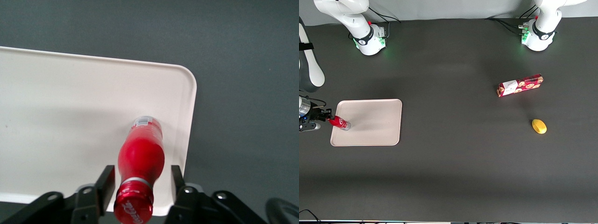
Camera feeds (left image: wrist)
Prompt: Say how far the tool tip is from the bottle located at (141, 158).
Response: 14 millimetres.

